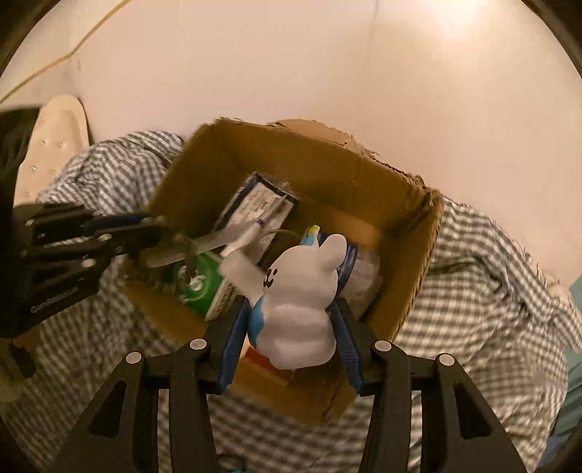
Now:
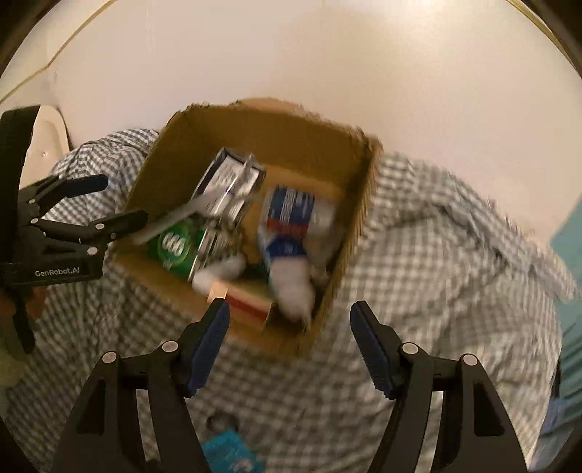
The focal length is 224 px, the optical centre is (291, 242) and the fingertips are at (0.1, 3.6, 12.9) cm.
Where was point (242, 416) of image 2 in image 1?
[251, 459]
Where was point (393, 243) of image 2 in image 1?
[428, 296]
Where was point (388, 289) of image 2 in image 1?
[416, 343]
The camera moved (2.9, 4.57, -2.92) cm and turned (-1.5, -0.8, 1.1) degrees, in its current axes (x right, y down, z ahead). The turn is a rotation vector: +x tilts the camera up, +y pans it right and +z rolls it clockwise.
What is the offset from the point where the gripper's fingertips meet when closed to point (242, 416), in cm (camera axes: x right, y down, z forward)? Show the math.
Same point in image 1: (251, 459)
Lens distortion: too large to triangulate
Depth by eye ~ 20.2 cm
Right of the camera ~ -5.8 cm
Down from the camera ~ 20.7 cm
From the fingertips = (right, down, depth) - fingertips = (-5.8, 20.7, 20.2) - (0.1, 3.6, 12.9) = (-5.9, 17.1, 7.3) cm
Is that point where the fingertips would close? no
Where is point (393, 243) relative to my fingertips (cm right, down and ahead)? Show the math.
Same point in image 1: (428, 296)
Lens distortion: too large to triangulate
Depth by eye ~ 27.6 cm
Right of the camera ~ 13.6 cm
Down from the camera ~ 0.2 cm
From the fingertips = (right, down, depth) - fingertips = (13.6, 0.2, 27.6) - (0.1, 3.6, 12.9) = (13.5, -3.4, 14.7) cm
Is that point where the fingertips would close? no
